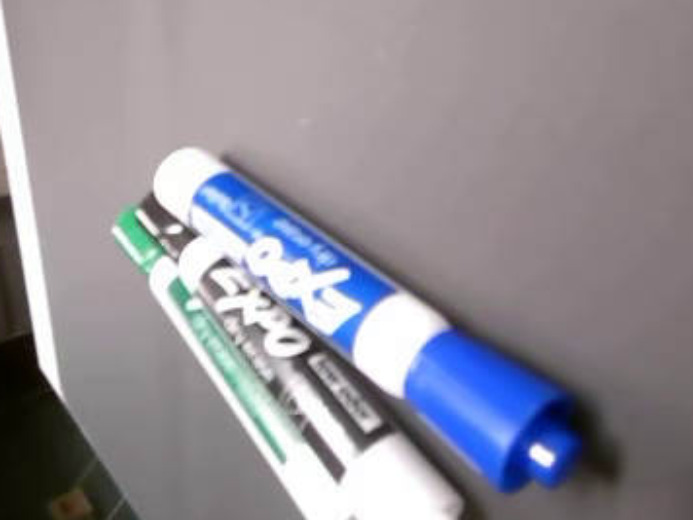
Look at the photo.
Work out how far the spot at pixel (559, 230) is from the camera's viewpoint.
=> Around 9.6 cm.
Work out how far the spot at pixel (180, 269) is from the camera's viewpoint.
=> Around 18.5 cm.
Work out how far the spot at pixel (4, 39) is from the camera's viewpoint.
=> Around 32.9 cm.
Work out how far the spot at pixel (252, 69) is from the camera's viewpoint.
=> Around 15.1 cm.
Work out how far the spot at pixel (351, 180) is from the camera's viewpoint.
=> Around 13.2 cm.
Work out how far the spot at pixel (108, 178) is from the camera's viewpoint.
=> Around 26.0 cm.
